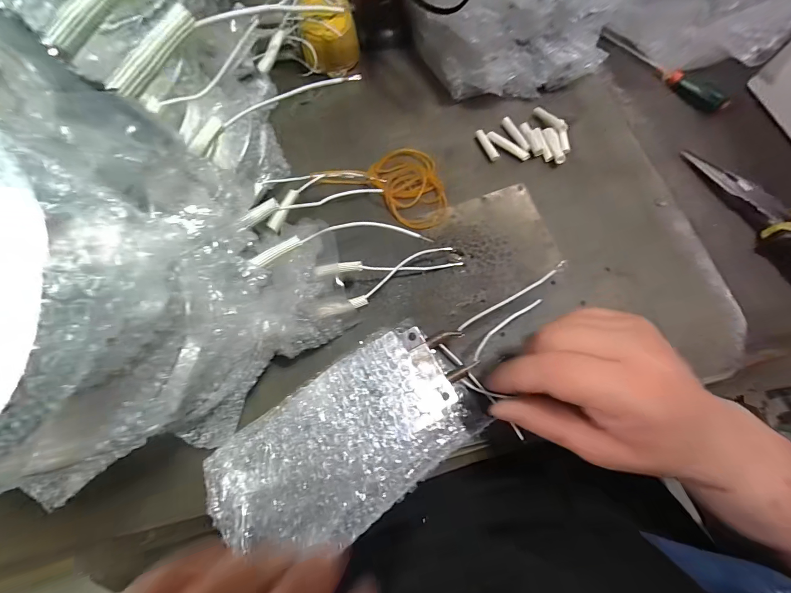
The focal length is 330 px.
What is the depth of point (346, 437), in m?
0.197
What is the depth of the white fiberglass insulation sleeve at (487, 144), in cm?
31.1
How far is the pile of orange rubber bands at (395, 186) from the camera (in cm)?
28.4
